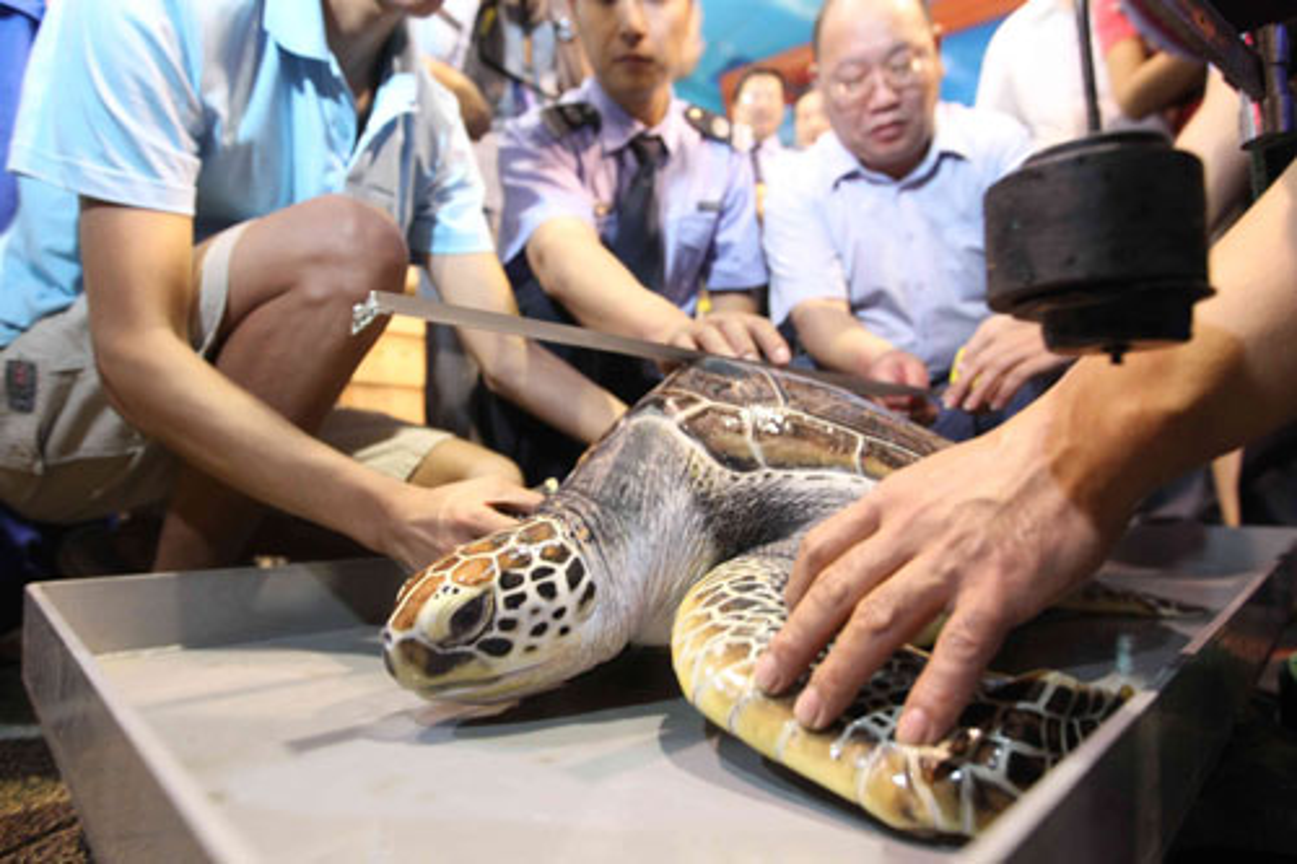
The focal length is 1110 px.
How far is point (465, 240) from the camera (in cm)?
131.5
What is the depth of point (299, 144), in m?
1.12
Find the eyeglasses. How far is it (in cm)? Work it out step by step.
Pixel: (888, 71)
Opposite edges: (828, 89), (929, 63)
Size in pixels = √((929 − 828)² + (89 − 63)²) = 104 px
Actual size ≈ 13.0 cm
Depth = focal length × actual size ÷ size in pixels = 1110 × 13.0 ÷ 104 = 138.8 cm
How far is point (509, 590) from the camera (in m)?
0.72
